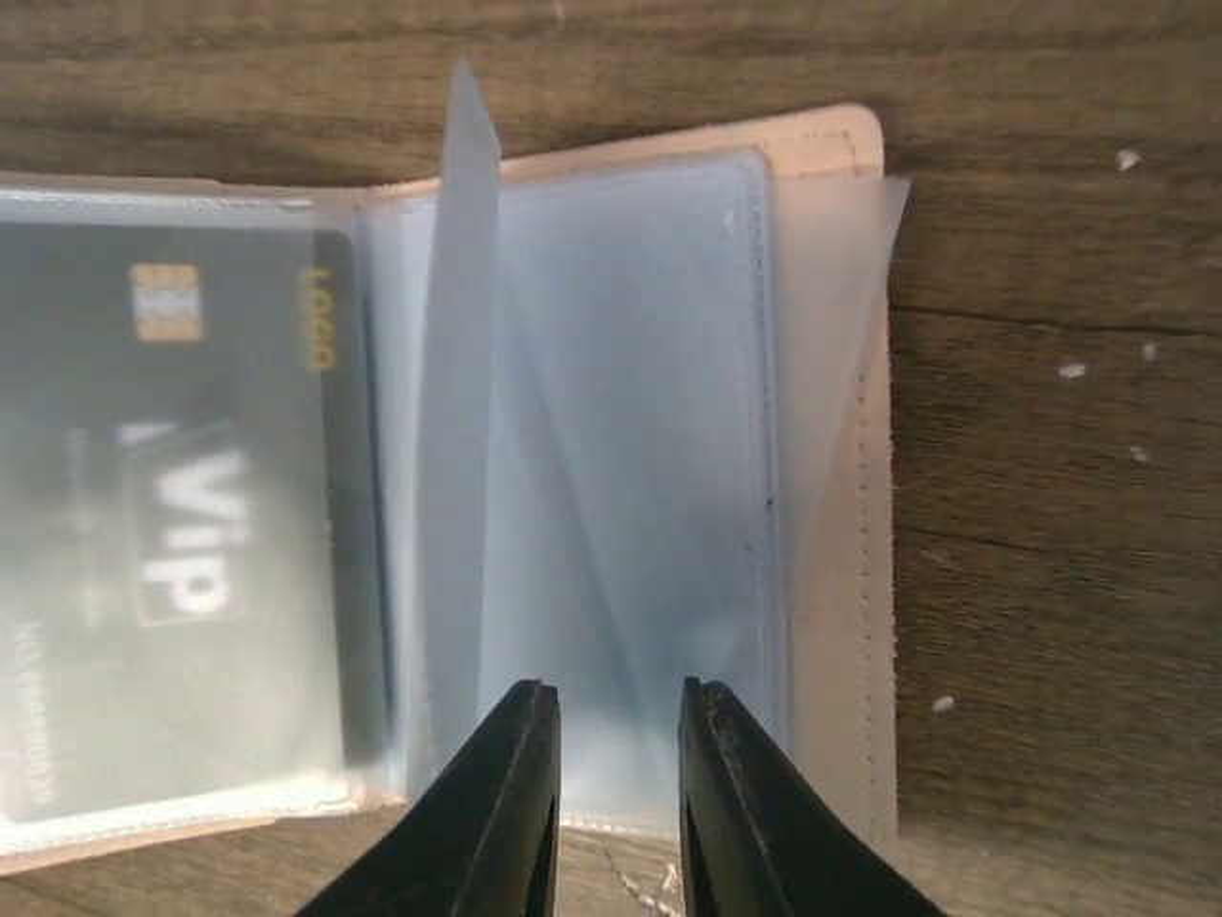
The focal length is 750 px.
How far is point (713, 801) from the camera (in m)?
0.073
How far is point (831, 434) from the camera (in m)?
0.107
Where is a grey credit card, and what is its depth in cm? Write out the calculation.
Position in the image: (188, 526)
Opposite edges: (189, 228), (189, 795)
Size in the image = 795 - 228 = 567 px
Physical size: about 8.5 cm
Depth = focal length * physical size / size in the image = 750 * 8.5 / 567 = 11.2 cm
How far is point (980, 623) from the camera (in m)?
0.104
